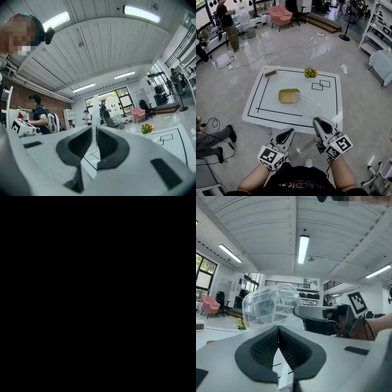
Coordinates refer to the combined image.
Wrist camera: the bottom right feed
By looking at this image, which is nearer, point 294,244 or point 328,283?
point 294,244

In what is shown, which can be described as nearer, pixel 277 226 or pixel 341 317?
pixel 341 317

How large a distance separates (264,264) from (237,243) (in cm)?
162.8

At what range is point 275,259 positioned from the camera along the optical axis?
9.342 feet

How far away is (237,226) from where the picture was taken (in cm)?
117.8

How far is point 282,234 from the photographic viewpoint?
5.383 ft

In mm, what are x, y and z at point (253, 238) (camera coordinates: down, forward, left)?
(-1691, 1686, 1146)

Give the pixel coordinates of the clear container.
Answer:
[272,307]

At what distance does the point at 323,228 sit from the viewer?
142.1 cm

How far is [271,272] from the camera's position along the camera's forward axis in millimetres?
3706

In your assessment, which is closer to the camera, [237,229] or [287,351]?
[287,351]

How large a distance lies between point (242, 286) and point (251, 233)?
3.375 metres

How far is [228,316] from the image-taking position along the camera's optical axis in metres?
2.494

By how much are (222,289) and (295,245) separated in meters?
3.921

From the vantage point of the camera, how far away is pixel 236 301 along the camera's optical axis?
365.5cm

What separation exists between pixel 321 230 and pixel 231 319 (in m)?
4.256

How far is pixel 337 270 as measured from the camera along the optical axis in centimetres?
308.8

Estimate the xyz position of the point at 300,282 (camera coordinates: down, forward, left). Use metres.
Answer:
(-0.604, 3.974, -0.323)
